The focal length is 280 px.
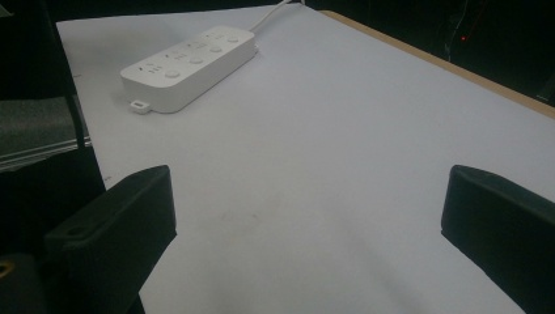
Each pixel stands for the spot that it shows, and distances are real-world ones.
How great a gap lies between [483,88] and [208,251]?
45.9cm

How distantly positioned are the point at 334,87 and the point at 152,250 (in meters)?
0.339

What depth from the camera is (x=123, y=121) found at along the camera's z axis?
280mm

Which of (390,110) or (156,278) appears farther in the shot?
(390,110)

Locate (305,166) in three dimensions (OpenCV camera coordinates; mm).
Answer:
(26, 8, 255)

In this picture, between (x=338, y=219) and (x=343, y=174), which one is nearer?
(x=338, y=219)

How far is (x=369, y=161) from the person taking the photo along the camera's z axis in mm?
270

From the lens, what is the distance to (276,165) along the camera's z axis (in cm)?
25.4

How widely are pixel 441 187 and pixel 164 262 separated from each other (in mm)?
234

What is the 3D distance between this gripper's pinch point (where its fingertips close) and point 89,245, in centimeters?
7.3

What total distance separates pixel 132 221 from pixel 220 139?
8.11 inches

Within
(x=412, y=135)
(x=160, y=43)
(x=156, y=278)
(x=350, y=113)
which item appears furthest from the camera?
(x=160, y=43)

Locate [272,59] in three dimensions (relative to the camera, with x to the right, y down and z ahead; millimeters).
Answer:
(-5, -146, 423)

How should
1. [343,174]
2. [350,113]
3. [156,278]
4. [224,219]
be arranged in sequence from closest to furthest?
[156,278] < [224,219] < [343,174] < [350,113]

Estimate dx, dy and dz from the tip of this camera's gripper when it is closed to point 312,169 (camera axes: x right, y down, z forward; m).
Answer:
(0.023, 0.002, 0.142)

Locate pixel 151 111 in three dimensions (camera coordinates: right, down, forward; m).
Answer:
(-0.131, -0.048, 0.296)

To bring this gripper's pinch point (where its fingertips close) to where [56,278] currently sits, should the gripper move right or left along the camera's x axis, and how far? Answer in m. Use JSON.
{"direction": "left", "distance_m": 0.051}

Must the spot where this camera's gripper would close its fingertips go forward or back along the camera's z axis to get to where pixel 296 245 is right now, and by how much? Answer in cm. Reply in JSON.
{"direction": "forward", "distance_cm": 8.4}

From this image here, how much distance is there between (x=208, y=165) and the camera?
245 mm

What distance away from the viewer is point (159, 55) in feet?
1.093

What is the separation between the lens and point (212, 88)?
0.343 m

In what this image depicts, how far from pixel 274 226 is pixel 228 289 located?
54mm

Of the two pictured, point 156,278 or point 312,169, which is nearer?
point 156,278

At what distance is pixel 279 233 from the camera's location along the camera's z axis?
202mm

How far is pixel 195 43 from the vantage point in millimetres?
370

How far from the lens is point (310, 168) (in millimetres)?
255

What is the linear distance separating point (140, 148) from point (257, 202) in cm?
11.9
